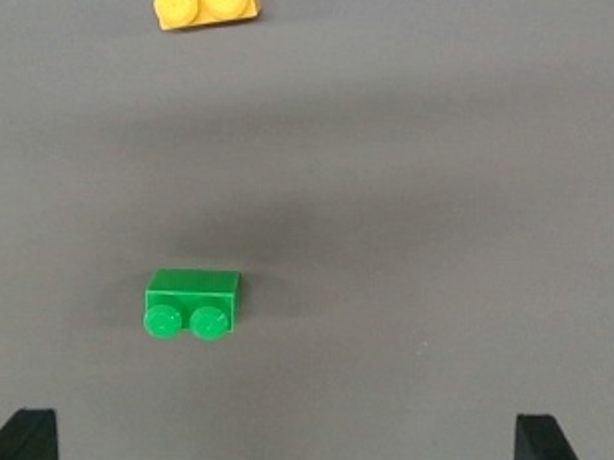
For a loop over y counting up from 0 in top-left-origin pixel coordinates, which is reached first, the green two-stud brick @ (194, 301) or the yellow block @ (206, 0)?
the yellow block

If I add a logo on one half, which half keeps it off the green two-stud brick @ (194, 301), left or right?
right

